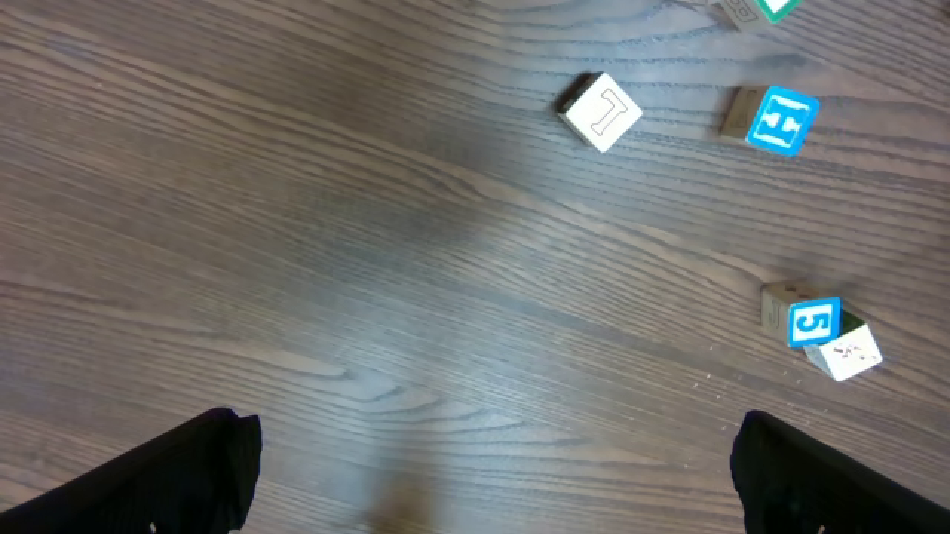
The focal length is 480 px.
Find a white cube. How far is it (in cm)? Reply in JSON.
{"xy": [601, 111], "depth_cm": 25.3}
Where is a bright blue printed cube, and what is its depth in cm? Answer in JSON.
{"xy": [774, 113], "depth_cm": 25.1}
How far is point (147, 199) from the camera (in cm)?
30.2
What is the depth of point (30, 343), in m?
0.34
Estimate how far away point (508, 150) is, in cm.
29.0
